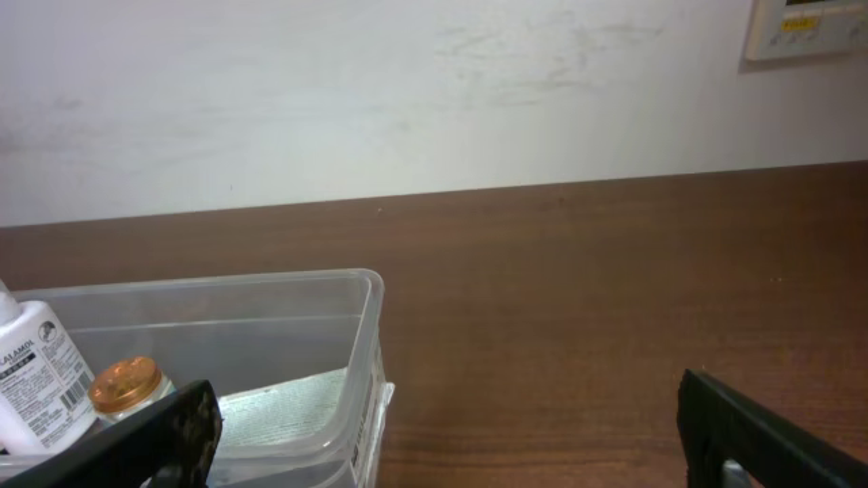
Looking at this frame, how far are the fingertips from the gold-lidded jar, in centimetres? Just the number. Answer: 26.7
